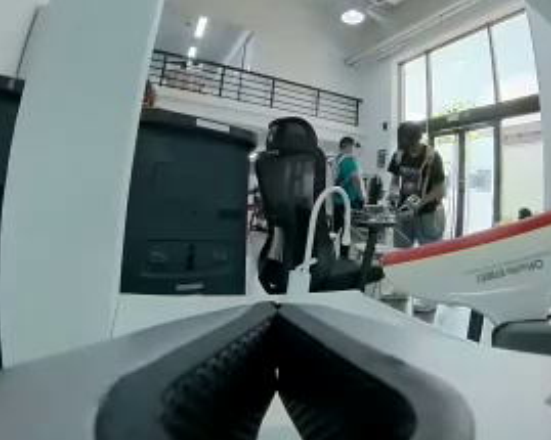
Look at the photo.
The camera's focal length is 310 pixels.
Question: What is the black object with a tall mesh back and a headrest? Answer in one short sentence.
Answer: It is an office chair.

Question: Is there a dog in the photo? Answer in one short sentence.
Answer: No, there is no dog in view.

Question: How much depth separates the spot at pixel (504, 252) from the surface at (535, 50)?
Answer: 3.36 m

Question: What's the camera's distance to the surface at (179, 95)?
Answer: 5.28 m

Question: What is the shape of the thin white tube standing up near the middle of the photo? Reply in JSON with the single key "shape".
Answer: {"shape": "curved arch"}

